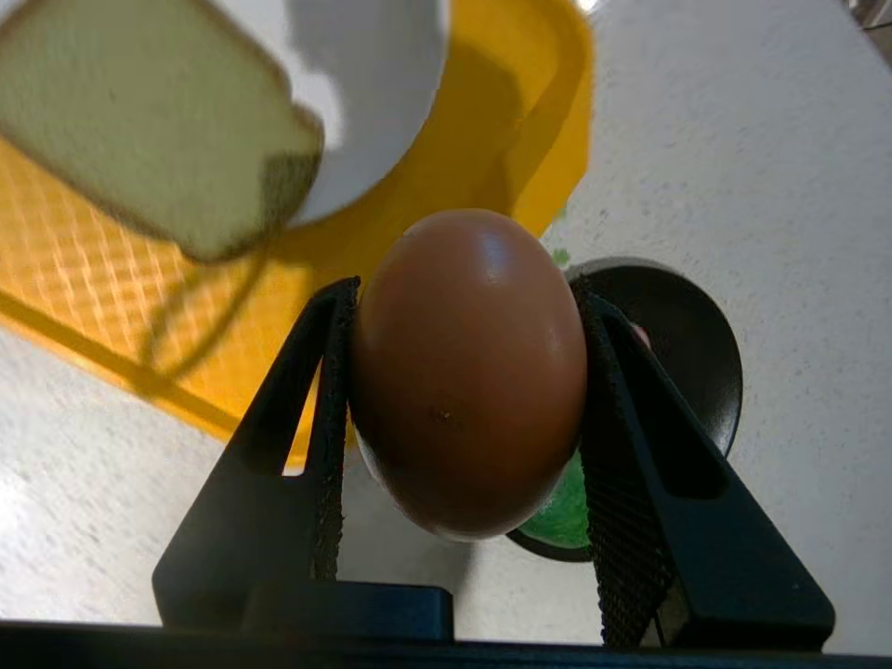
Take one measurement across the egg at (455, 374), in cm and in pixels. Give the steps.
Physical size ≈ 3.8 cm
Opposite edges: (352, 374), (586, 374)
Size in pixels = 586 − 352 = 234 px
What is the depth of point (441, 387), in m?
0.088
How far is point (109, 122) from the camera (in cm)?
25.1
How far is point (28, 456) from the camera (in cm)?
30.8
